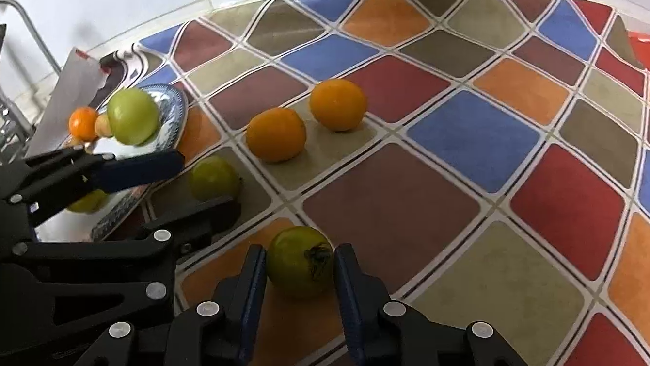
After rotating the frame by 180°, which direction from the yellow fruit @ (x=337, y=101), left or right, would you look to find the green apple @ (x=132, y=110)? Right
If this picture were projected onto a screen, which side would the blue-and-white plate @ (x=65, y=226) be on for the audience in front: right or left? Left
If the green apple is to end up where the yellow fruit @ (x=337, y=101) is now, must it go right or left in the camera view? Right
